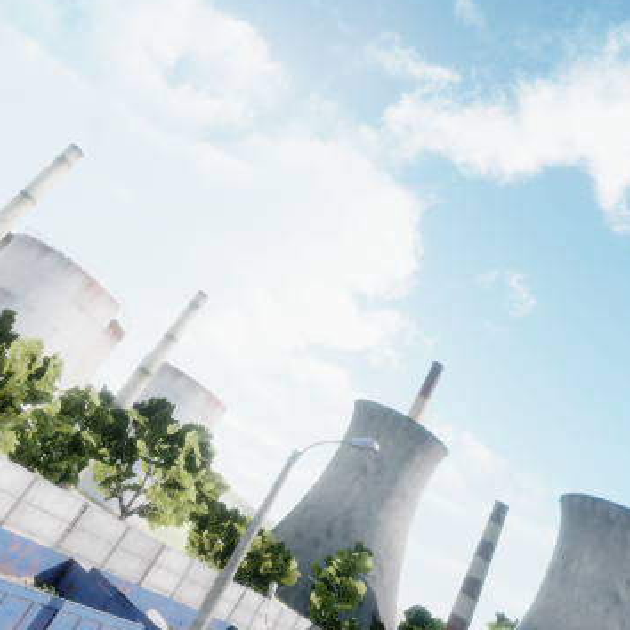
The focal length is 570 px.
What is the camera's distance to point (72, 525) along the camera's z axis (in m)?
25.4

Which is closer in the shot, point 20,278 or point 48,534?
point 48,534

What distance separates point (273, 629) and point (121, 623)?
25.3 m

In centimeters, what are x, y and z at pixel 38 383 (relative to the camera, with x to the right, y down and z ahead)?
(-1161, 267, 2442)

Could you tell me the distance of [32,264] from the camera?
54.3m

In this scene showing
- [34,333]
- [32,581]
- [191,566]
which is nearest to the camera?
[32,581]

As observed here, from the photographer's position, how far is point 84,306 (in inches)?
2222

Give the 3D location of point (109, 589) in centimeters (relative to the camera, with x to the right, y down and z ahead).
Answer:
(-758, 983, 2261)

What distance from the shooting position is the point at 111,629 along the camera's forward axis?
1886 cm

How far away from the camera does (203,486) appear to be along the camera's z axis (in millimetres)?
35072

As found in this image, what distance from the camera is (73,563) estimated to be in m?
22.2

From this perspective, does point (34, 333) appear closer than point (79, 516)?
No

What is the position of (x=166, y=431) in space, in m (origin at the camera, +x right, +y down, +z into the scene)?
(-8.49, 6.32, 33.68)

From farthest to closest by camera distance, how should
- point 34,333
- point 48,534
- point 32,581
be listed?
1. point 34,333
2. point 48,534
3. point 32,581

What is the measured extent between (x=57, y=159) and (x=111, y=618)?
44.8 m

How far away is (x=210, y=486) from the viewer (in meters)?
34.9

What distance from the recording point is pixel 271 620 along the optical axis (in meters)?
41.2

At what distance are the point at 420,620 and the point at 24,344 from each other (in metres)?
38.4

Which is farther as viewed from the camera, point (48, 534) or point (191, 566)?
point (191, 566)

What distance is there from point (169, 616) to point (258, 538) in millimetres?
10077

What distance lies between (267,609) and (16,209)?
38.2 metres

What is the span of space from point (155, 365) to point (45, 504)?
4371cm

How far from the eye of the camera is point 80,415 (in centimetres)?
3047
